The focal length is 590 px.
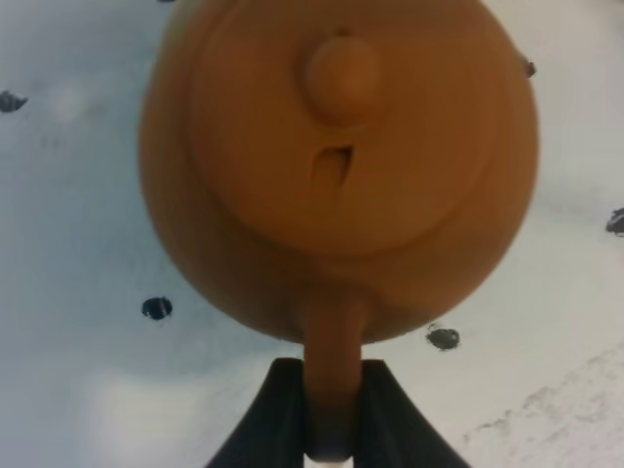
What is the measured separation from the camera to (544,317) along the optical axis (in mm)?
192

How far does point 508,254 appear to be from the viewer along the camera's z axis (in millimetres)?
191

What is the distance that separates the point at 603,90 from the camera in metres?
0.19

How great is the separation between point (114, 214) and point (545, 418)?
0.15 m

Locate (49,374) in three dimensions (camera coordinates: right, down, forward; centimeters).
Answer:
(-7.8, 4.3, 17.9)

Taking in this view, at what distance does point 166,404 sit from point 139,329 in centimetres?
2.4

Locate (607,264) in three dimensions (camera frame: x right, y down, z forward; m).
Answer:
(0.096, 0.011, 0.194)

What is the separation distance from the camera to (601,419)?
19.3 cm

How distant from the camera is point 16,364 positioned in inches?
7.02

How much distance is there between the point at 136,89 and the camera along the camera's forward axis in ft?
0.59

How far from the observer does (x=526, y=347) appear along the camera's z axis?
0.19 m

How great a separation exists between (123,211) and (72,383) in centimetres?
5.4

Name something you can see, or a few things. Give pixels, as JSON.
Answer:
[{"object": "teapot", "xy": [336, 166]}]

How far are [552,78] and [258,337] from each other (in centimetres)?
12.4

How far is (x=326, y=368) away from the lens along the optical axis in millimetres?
96
